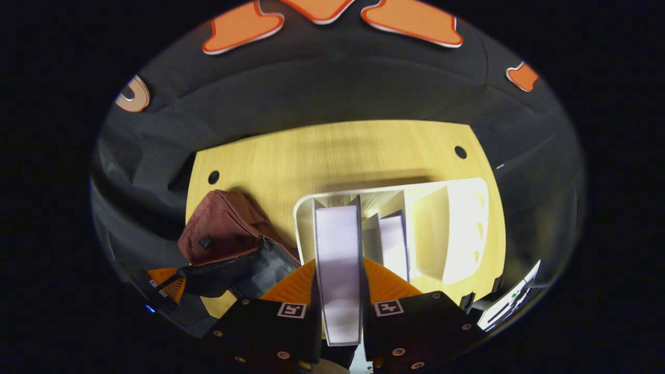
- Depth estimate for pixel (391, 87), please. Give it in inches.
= 9.9
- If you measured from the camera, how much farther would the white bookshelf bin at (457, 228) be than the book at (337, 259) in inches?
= 4.5
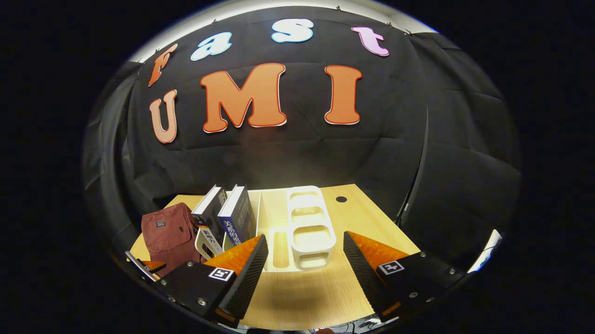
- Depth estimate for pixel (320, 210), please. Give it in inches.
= 14.7
